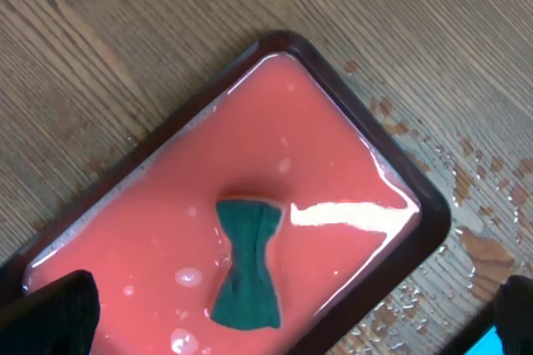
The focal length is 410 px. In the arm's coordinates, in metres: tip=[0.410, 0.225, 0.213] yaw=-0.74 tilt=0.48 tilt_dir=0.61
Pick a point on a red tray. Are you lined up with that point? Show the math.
Red tray: pixel (316, 135)
Where the gripper would land: (264, 195)
Offset right in the picture ≈ 0.038 m
Offset up in the picture ≈ 0.046 m
Picture right, in the arm's axes = (cos(yaw), sin(yaw)) = (cos(-0.74), sin(-0.74)) = (0.738, -0.674)
Picture up, in the arm's axes = (-sin(yaw), cos(yaw)) = (0.674, 0.738)
Move = offset right × picture right + offset up × picture up = 0.038 × (0.738, -0.674) + 0.046 × (0.674, 0.738) = (0.059, 0.008) m
Target = tip + move = (0.410, 0.225) + (0.059, 0.008) = (0.469, 0.233) m
Distance to move = √(0.059² + 0.008²) = 0.060 m
Lined up (within 0.02 m)? 0.060 ≥ 0.02, so no
